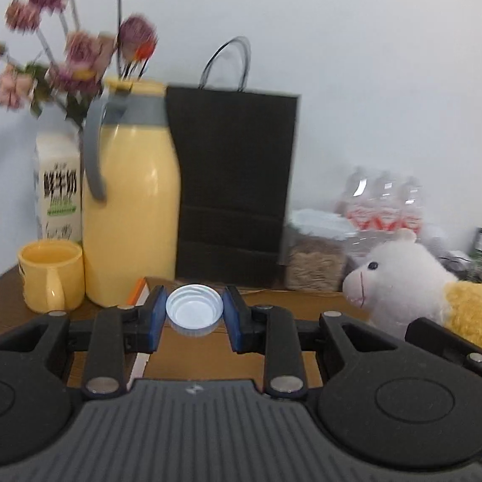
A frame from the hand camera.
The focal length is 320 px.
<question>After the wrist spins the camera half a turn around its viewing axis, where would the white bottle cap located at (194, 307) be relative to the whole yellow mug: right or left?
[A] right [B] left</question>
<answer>B</answer>
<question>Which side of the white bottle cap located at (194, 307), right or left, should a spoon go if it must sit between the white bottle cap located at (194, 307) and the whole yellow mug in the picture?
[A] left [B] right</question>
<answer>A</answer>
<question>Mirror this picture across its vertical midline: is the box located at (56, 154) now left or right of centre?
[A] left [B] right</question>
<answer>B</answer>
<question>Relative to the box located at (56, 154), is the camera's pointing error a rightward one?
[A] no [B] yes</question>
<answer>B</answer>
